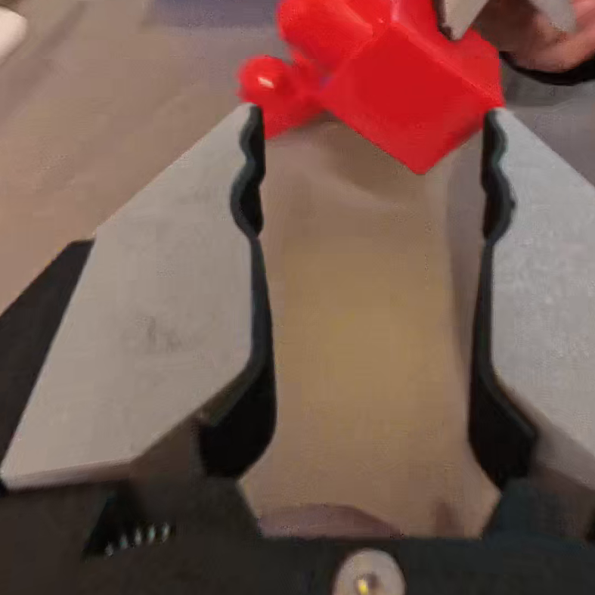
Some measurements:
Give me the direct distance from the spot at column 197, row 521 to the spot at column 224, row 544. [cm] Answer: 0.6 centimetres
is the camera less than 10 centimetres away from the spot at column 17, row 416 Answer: yes
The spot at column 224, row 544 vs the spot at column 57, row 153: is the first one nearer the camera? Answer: yes
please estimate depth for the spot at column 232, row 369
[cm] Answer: 7.8 centimetres
